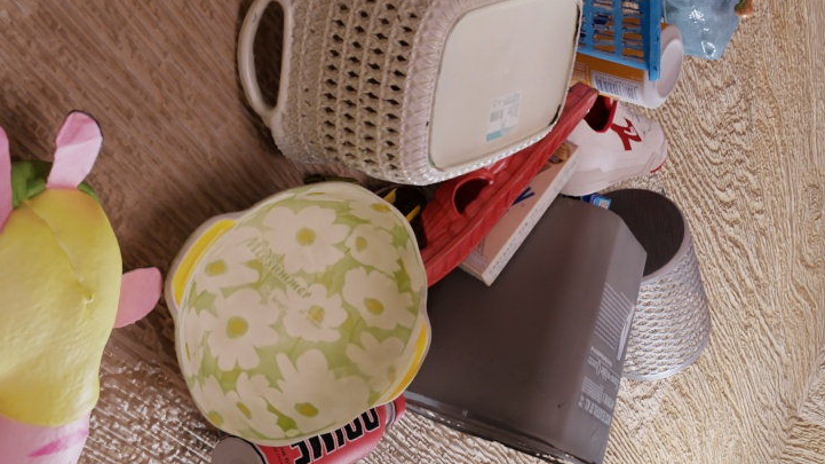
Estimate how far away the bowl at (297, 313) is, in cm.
73.9
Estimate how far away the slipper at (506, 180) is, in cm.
88.8
